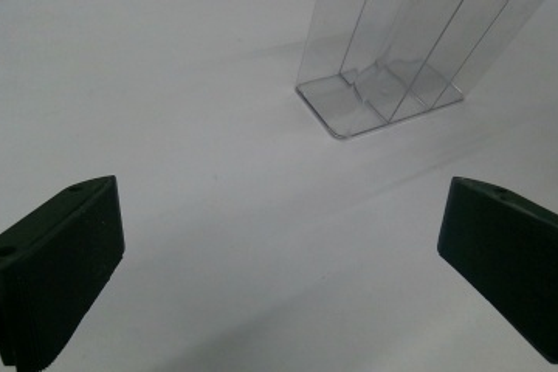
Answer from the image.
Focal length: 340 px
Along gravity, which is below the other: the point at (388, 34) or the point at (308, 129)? The point at (308, 129).
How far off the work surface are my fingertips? 2.6 inches.
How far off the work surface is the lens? 6.1 inches.
